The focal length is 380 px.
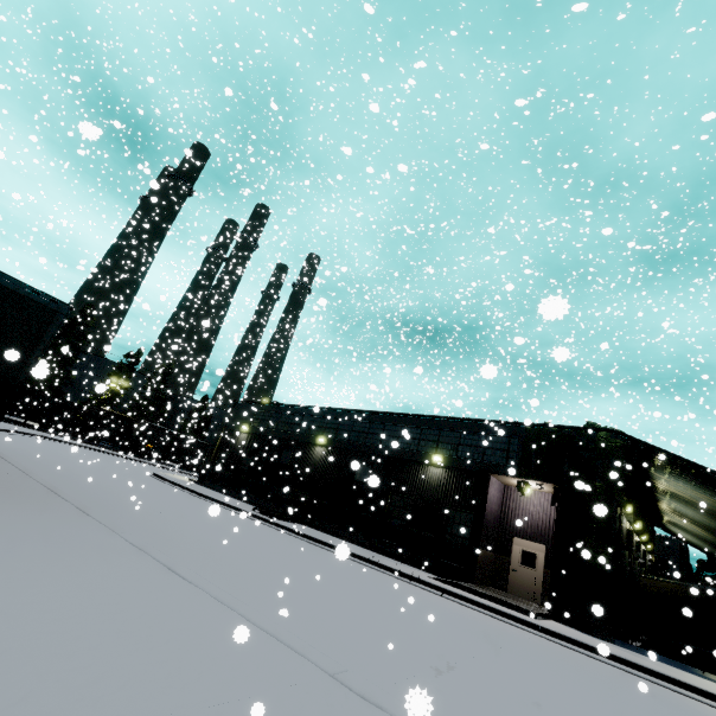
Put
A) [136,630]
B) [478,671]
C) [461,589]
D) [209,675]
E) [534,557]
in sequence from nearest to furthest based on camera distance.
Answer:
[209,675] < [136,630] < [478,671] < [461,589] < [534,557]

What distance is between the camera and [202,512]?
16.8m

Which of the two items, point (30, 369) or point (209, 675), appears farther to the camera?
point (30, 369)

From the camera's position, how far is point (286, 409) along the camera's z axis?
100.0 feet

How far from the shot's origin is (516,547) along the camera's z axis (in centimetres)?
1828

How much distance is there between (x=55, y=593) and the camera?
3914mm

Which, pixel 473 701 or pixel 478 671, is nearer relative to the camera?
pixel 473 701

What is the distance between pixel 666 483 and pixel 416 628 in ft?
55.5

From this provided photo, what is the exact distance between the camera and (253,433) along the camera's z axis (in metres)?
31.6

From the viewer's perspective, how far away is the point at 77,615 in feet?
11.7

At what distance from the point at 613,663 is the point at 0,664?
47.0 feet

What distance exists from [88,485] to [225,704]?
15.0 metres

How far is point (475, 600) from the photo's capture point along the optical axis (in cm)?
1343

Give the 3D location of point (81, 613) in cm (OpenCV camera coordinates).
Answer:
(-269, 251, 364)

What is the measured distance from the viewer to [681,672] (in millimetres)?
11373

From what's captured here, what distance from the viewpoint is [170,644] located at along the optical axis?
3.55 m

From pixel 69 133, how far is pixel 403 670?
13644 millimetres

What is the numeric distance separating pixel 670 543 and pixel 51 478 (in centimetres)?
6522

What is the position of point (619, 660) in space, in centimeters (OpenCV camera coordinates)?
(763, 891, 1081)

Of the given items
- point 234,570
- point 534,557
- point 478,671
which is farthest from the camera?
point 534,557

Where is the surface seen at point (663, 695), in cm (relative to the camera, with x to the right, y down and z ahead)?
(740, 824, 896)

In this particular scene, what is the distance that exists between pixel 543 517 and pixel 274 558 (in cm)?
1347

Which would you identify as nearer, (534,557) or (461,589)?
(461,589)
